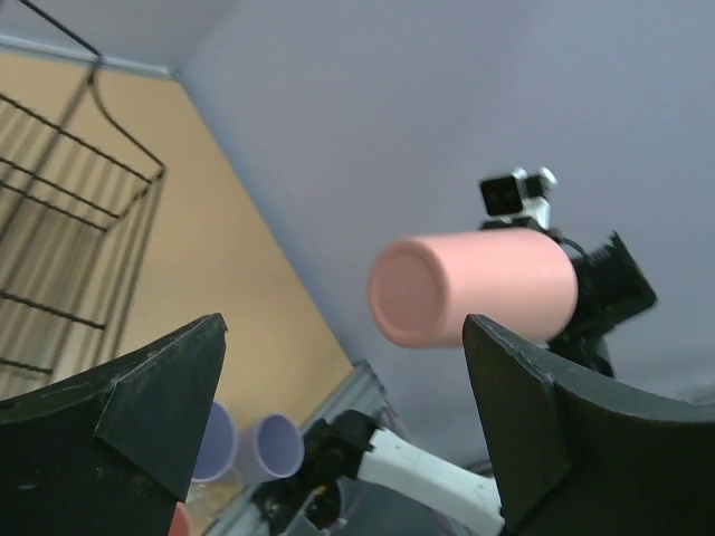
* **camera-to-surface at [446, 53] distance:** 72 centimeters
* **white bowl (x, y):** white bowl not found
* **the surface at [349, 357] distance to camera:** 96 centimeters
* **pixel of the cup:** [469, 286]
